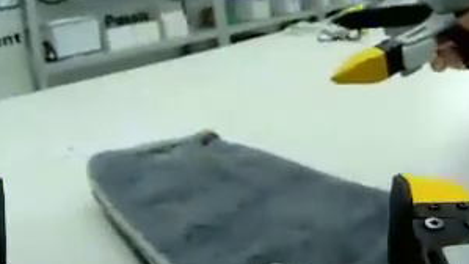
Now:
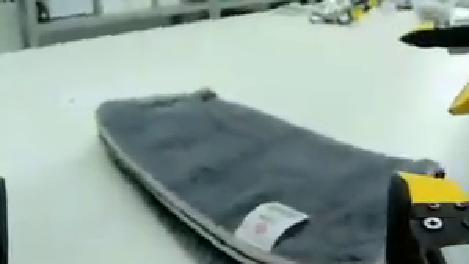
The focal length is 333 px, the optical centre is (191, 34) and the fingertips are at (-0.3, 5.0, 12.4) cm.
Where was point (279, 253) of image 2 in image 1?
out of view
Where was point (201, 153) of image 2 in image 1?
[198, 206]
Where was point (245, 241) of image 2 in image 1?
out of view
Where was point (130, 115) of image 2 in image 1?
[126, 165]
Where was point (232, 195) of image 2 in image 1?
[227, 258]
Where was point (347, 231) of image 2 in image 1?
out of view
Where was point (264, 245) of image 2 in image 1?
out of view
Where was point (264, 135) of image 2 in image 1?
[268, 182]
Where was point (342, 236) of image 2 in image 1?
out of view
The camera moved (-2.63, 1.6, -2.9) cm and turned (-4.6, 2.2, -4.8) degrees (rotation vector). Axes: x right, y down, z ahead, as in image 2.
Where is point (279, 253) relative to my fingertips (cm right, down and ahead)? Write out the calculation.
In image 1: out of view, so can't triangulate
Estimated depth ≈ 16.6 cm
Right of the camera ≈ 5.4 cm
Down from the camera ≈ 13.4 cm
Offset = (right, down, depth) - fingertips = (5.4, 13.4, 16.6) - (-0.3, 5.0, 12.4) = (5.7, 8.4, 4.2) cm
Between the fingers? no
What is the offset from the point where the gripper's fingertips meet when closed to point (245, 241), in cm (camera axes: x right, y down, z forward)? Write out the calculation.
In image 1: out of view, so can't triangulate
Estimated depth ≈ 18.4 cm
Right of the camera ≈ 3.5 cm
Down from the camera ≈ 13.4 cm
Offset = (right, down, depth) - fingertips = (3.5, 13.4, 18.4) - (-0.3, 5.0, 12.4) = (3.8, 8.4, 6.0) cm
Between the fingers? no
